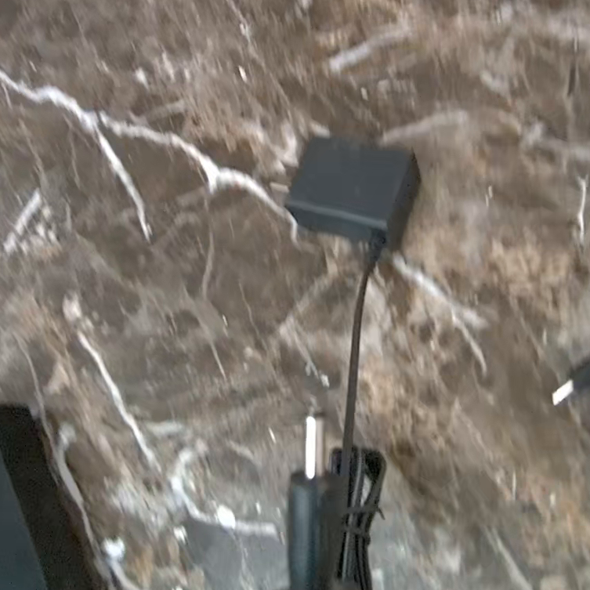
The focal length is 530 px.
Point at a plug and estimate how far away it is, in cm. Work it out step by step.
Location: (355, 183)
Edges: (296, 174), (413, 204)
Span in pixels = √((413 - 296)² + (204 - 174)²) = 121 px
Actual span ≈ 5.2 cm
Distance from the camera = focal length × actual span / span in pixels = 530 × 5.2 / 121 = 22.8 cm
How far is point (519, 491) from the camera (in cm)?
19.3
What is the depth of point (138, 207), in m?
0.289
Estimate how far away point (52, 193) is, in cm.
31.3
